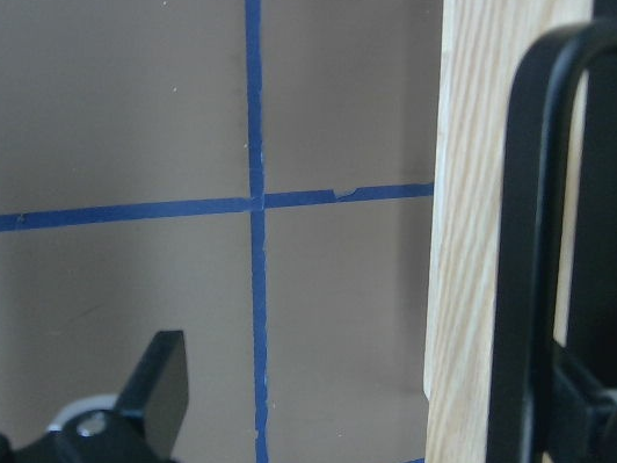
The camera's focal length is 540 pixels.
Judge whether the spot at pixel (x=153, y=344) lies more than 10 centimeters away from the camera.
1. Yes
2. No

1.

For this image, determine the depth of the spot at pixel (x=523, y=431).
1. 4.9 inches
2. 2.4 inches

1.

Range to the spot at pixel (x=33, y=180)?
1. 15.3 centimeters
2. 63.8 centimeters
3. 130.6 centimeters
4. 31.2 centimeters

4.

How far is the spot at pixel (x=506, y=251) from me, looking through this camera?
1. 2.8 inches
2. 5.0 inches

2.

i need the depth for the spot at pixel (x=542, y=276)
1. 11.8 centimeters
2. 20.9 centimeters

1.

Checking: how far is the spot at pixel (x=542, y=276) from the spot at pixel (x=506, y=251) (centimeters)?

1.1 centimeters

